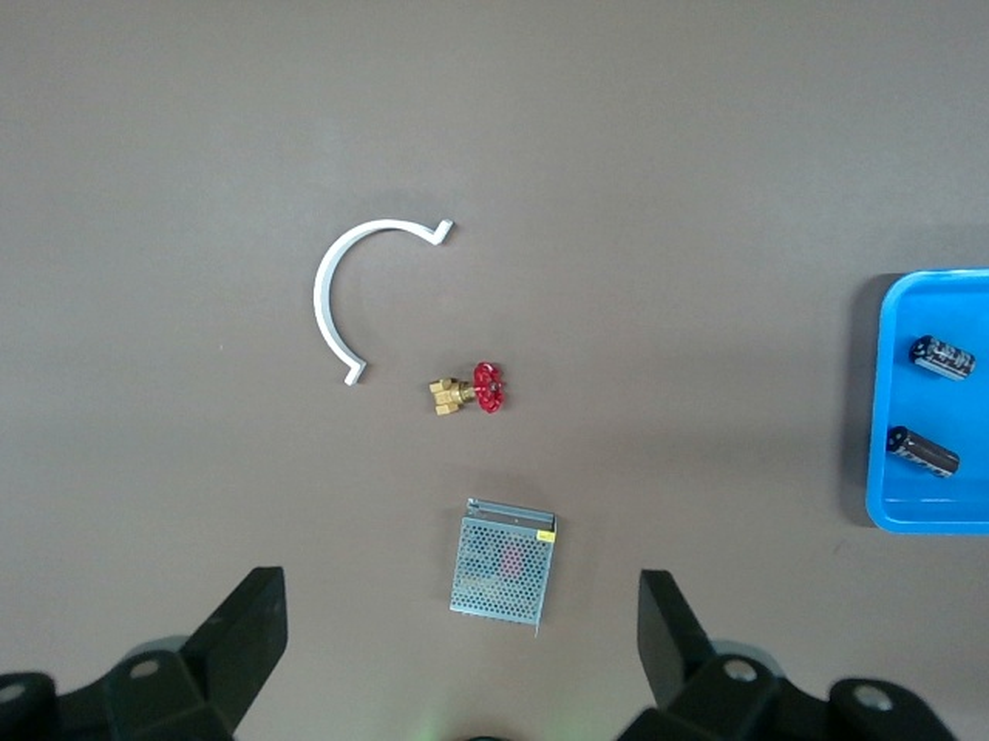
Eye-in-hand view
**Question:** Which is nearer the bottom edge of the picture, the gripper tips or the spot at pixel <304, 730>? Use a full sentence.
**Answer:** The spot at pixel <304, 730> is closer to the bottom edge than the gripper tips.

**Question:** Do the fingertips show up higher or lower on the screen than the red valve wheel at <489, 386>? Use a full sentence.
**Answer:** The fingertips are lower in the image.

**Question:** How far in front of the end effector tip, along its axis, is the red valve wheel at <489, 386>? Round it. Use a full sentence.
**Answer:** To be level with the red valve wheel at <489, 386>, the gripper must still advance 44cm.

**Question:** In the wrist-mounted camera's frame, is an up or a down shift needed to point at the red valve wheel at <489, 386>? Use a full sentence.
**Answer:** To be aimed dead at the red valve wheel at <489, 386>, I should move in my camera view up.

